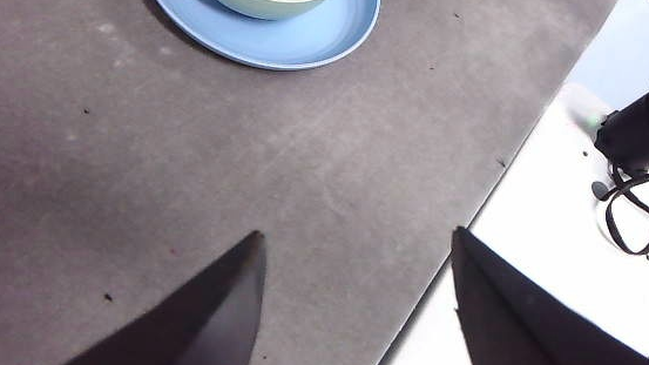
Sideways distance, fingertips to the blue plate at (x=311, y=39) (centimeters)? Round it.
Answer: left by 4 cm
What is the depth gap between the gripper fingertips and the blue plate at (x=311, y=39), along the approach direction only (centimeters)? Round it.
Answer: 34 cm
